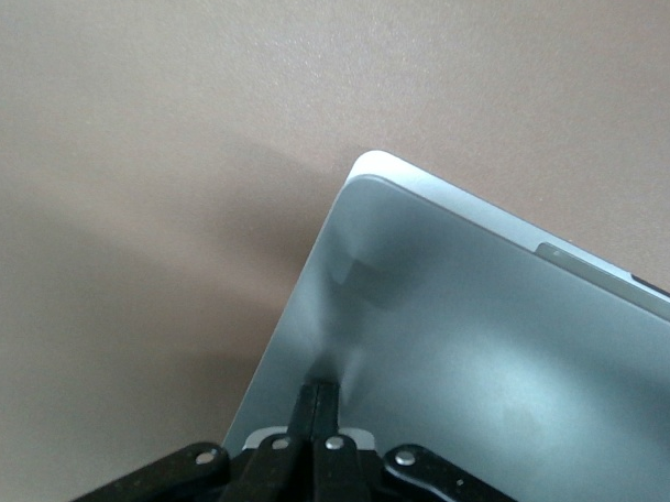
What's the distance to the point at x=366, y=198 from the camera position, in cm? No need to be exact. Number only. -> 18
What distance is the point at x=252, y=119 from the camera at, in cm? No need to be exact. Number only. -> 18
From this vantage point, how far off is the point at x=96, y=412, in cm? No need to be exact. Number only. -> 21
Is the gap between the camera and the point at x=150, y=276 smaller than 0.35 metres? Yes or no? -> yes
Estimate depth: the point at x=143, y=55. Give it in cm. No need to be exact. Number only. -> 18
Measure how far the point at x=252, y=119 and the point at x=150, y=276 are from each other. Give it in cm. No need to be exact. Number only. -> 9
